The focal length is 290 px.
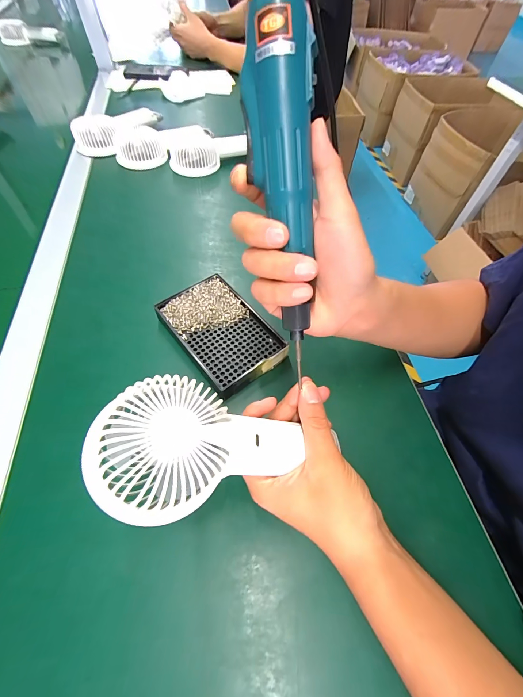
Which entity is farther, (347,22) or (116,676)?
(347,22)

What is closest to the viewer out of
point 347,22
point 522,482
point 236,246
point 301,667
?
point 301,667

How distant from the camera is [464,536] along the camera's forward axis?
0.783ft

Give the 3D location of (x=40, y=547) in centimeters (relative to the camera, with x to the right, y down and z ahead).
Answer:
(-17.1, 15.4, 23.4)

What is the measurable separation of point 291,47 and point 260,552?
34.4 centimetres

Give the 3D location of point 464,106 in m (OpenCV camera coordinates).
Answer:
(1.044, -1.247, 1.413)

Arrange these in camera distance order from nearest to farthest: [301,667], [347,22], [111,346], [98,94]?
[301,667], [111,346], [347,22], [98,94]

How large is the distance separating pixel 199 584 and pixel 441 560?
7.46 inches

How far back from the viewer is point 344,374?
0.32m

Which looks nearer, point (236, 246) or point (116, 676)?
point (116, 676)

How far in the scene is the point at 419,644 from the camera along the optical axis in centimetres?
16.5

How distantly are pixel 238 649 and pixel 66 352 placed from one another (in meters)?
0.30

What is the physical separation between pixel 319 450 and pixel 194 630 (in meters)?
0.16

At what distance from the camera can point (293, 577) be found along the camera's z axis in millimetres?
224

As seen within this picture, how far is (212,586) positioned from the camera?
223mm

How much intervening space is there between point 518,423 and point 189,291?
1.174 feet

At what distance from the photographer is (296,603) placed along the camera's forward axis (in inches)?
8.54

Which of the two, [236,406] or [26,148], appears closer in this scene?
[236,406]

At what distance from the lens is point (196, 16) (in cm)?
74.9

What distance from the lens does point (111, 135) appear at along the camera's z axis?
0.53 m

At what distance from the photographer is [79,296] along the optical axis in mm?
367

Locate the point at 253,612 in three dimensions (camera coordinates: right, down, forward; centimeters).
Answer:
(-0.5, 19.4, 21.5)

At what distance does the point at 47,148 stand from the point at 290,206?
1.86 m
